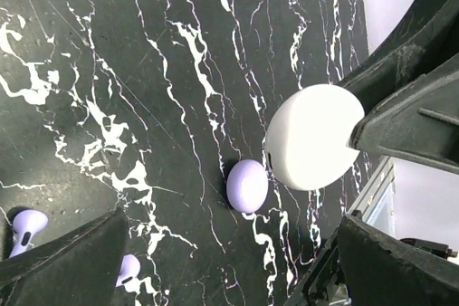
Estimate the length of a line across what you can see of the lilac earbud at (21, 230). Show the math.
True size ≈ 1.3 cm
Endpoints: (12, 223), (31, 239)
Apparent size = √((31 − 12)² + (239 − 223)²) = 25 px
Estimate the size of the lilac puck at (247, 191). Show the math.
True size ≈ 4.8 cm
Endpoints: (247, 159), (247, 213)
Apparent size = 213 − 159 = 54 px
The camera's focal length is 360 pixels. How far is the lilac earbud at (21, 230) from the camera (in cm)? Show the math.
Distance from the camera = focal length × true size / apparent size = 360 × 1.3 / 25 = 18.7 cm
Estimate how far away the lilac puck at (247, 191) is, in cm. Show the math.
Distance from the camera = focal length × true size / apparent size = 360 × 4.8 / 54 = 32.0 cm
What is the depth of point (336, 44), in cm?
48.6
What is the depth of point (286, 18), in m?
0.382
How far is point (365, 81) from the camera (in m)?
0.174
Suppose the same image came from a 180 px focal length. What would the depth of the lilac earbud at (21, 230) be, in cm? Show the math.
Distance from the camera = focal length × true size / apparent size = 180 × 1.3 / 25 = 9.4 cm
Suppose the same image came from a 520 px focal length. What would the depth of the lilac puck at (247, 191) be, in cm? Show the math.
Distance from the camera = focal length × true size / apparent size = 520 × 4.8 / 54 = 46.2 cm
